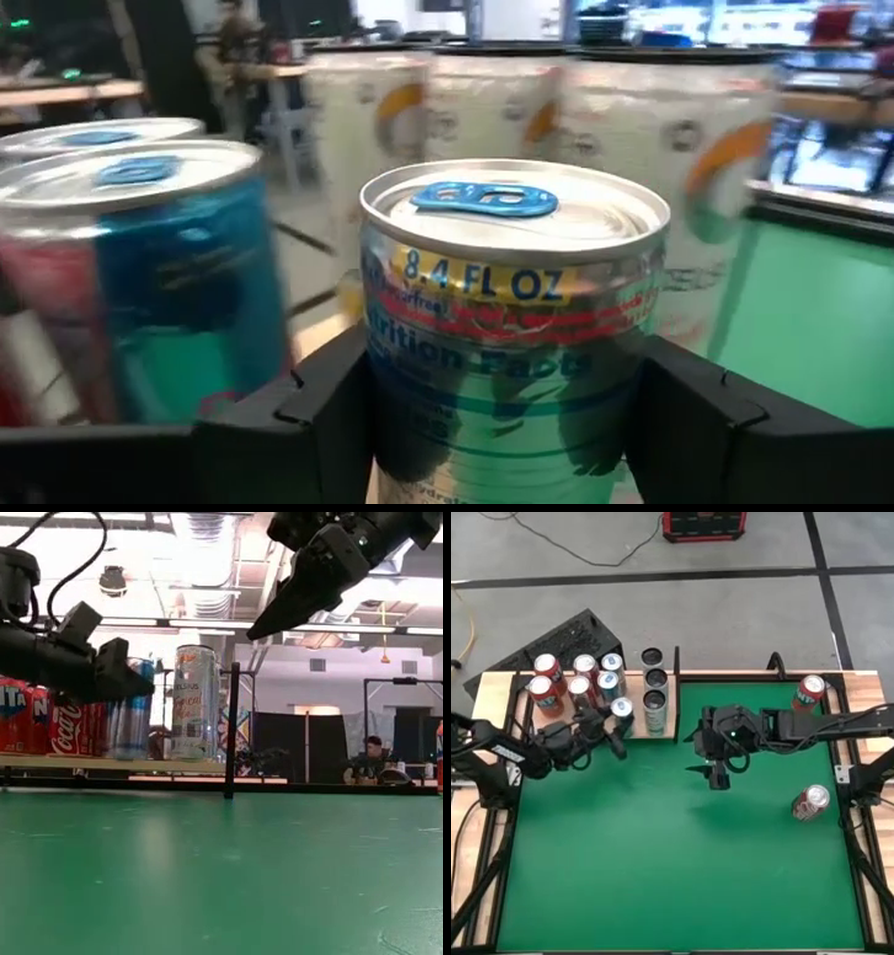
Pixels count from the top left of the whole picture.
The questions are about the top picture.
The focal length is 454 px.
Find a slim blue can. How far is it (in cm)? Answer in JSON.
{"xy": [510, 322], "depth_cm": 6.4}
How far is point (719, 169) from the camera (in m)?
0.11
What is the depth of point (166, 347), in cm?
9.7
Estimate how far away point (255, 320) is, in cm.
10.8
